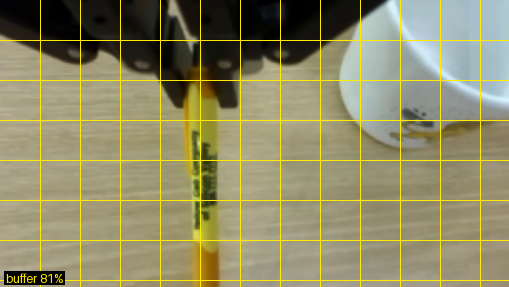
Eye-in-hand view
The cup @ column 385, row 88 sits 17 centimeters from the camera.
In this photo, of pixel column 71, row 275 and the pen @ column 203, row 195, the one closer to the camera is the pen @ column 203, row 195.
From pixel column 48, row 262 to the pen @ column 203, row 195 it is 8 centimeters.
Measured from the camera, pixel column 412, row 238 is 21 centimeters away.
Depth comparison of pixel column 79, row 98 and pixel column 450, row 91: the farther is pixel column 79, row 98.
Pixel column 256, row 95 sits 22 centimeters from the camera.
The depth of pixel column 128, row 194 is 20 centimeters.
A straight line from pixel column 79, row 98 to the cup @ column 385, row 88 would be 15 centimeters long.
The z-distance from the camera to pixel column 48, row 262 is 19 centimeters.
